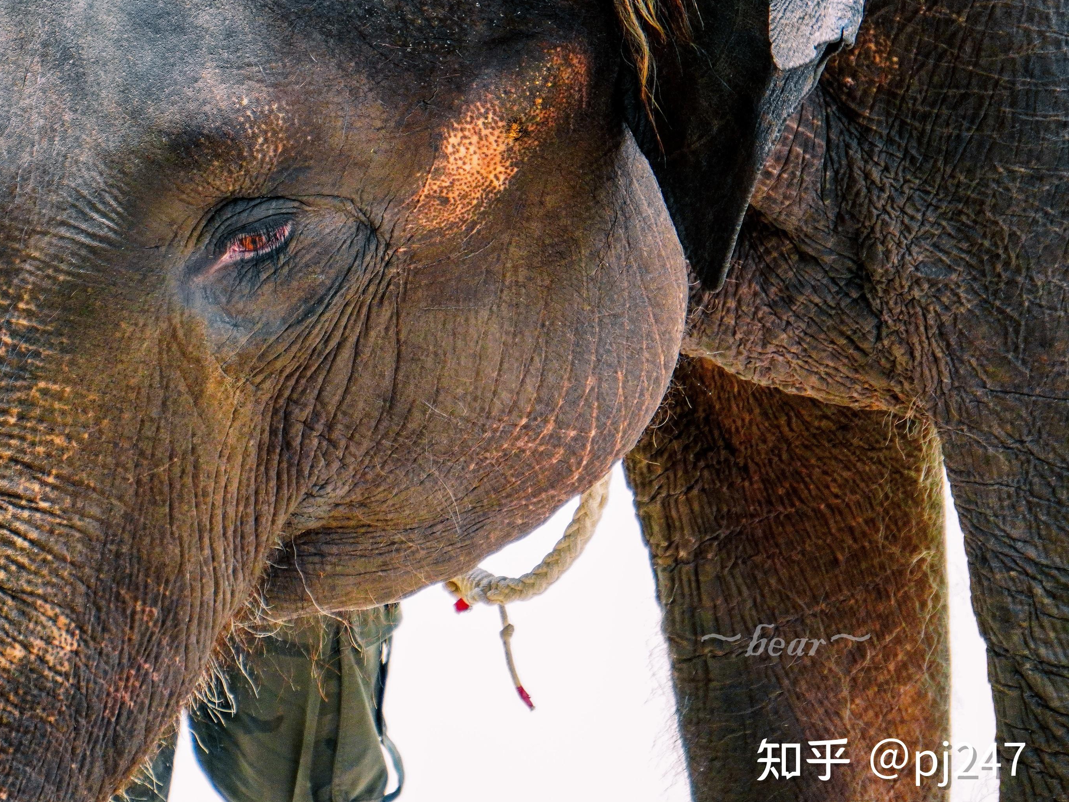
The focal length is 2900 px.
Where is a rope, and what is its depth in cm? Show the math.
Pixel: (537, 575)
Endpoints: (500, 612), (612, 469)
Apparent size = √((612 − 500)² + (612 − 469)²) = 182 px
True size ≈ 14.0 cm
Distance from the camera = focal length × true size ÷ apparent size = 2900 × 14.0 ÷ 182 = 223.1 cm
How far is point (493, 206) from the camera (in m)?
1.627
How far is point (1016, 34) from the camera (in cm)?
171.0
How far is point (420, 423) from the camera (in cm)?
165.4
